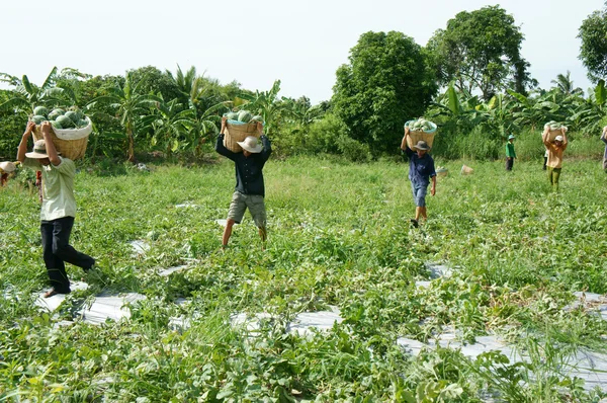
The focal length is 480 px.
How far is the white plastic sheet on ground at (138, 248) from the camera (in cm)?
666.4
